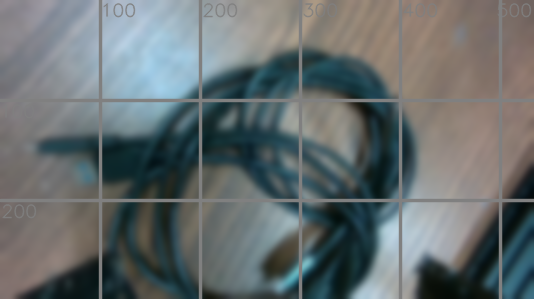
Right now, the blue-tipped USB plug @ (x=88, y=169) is 11.7 cm from the gripper tips.
